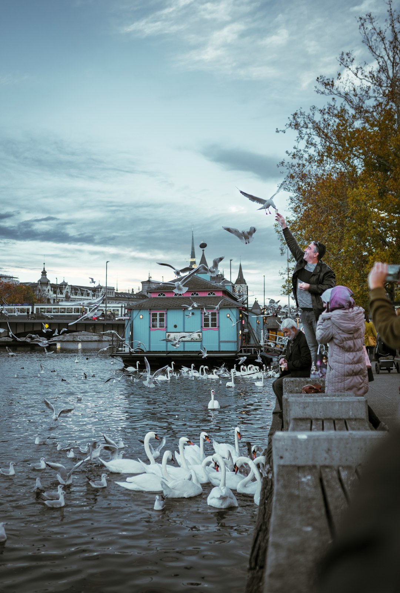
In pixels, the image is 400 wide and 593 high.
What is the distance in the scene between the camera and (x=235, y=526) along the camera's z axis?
7055mm

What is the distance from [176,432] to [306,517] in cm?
1249

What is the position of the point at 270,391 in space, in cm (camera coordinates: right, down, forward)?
(307, 410, 2441)

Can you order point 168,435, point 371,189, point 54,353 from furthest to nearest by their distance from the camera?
point 54,353 > point 371,189 > point 168,435

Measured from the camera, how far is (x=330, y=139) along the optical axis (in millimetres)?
25094

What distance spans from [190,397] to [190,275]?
488 cm

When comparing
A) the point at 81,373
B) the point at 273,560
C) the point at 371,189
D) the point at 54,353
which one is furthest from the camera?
the point at 54,353

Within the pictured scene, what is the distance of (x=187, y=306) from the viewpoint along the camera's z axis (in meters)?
34.4

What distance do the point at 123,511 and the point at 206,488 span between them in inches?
61.0

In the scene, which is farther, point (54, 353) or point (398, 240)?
point (54, 353)

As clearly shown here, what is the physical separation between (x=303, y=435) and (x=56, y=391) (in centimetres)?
2391

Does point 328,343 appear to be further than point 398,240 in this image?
No

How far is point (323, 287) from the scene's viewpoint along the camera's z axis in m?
7.56

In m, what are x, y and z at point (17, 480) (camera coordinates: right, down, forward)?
(-3.00, 3.03, 9.26)

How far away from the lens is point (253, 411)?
18.0 metres

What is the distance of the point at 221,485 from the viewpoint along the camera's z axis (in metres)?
7.88

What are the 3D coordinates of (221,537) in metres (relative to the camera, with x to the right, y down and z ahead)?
(0.26, 2.86, 6.71)

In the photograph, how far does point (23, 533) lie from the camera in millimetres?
6836

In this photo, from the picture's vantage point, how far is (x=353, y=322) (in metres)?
6.30

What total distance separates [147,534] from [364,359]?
3367 millimetres

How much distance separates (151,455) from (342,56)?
19.7 metres

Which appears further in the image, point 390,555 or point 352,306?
point 352,306

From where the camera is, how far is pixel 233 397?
22.2 metres
